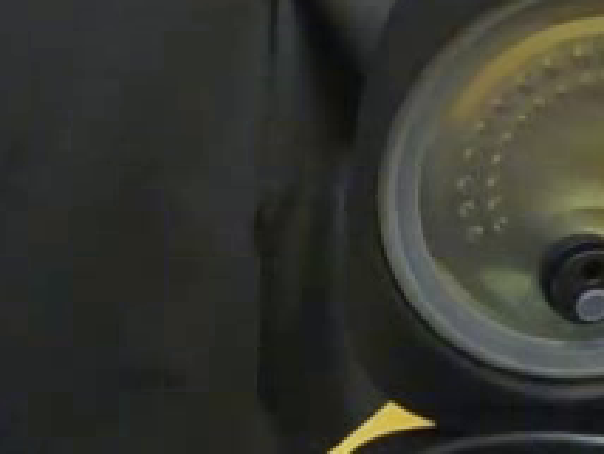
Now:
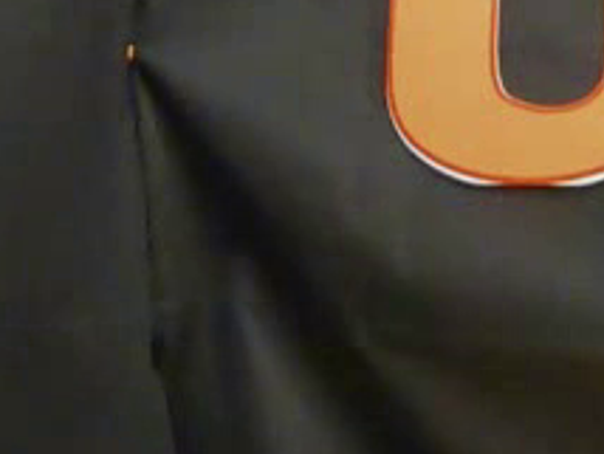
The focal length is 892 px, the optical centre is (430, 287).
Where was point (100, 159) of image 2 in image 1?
[230, 47]
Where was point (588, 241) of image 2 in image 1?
out of view
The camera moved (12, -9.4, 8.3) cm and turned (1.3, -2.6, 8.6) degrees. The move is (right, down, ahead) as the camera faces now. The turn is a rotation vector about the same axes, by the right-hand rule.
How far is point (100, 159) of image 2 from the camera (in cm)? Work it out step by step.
In image 1: (230, 47)
Lens distortion: too large to triangulate
Depth by eye ≈ 85.5 cm
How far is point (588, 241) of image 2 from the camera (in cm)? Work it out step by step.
In image 1: out of view, so can't triangulate
Depth by eye ≈ 70.8 cm
